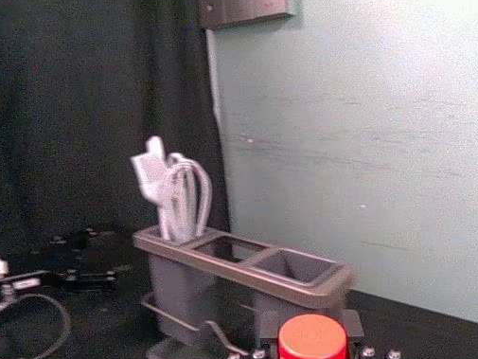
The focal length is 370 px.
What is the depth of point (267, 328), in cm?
14.7
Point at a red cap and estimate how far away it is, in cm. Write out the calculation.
Pixel: (313, 340)
Edges: (279, 357), (345, 357)
Size in the image = 345 - 279 = 66 px
Physical size: about 2.5 cm
Depth = focal length * physical size / size in the image = 370 * 2.5 / 66 = 14.0 cm
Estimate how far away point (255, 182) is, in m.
1.025
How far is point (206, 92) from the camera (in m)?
0.992
